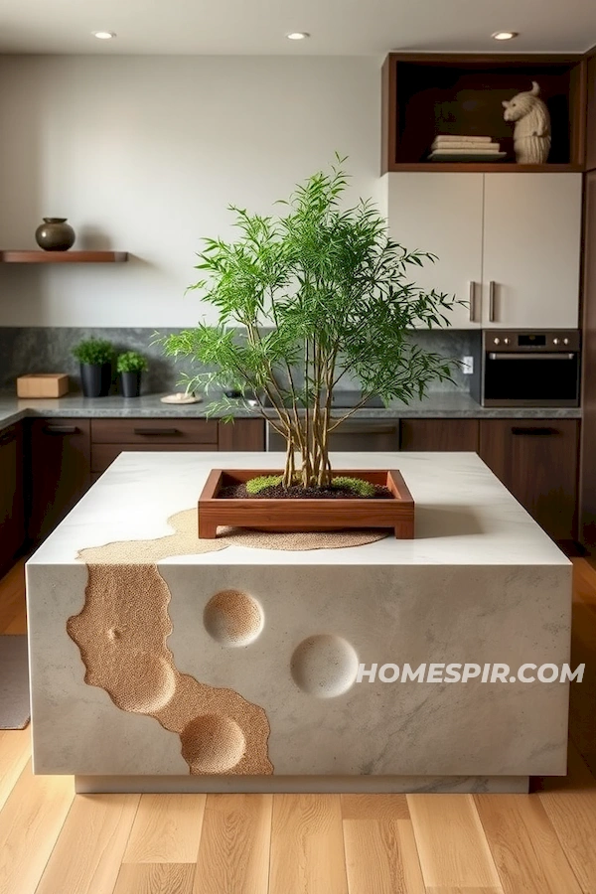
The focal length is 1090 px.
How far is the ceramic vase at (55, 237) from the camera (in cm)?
568.9
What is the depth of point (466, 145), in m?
5.50
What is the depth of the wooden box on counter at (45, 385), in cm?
580.9
